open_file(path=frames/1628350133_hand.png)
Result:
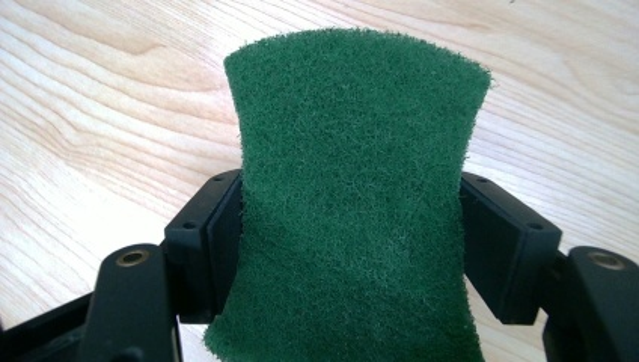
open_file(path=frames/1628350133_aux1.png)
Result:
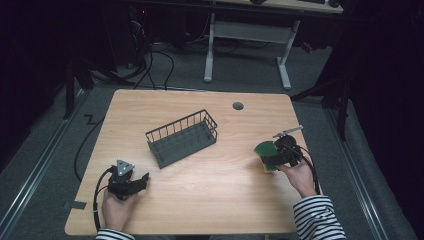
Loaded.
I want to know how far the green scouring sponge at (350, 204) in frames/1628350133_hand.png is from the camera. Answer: It's roughly 8.2 cm from the lens.
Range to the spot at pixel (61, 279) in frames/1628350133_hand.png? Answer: The camera is 16.5 cm from the spot at pixel (61, 279) in frames/1628350133_hand.png.
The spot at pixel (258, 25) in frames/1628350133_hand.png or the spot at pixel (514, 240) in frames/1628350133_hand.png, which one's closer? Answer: The nearer one is the spot at pixel (514, 240) in frames/1628350133_hand.png.
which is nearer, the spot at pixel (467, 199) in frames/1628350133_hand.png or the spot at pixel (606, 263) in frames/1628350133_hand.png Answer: the spot at pixel (606, 263) in frames/1628350133_hand.png
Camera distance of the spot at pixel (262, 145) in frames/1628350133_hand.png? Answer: Depth: 8.5 cm.
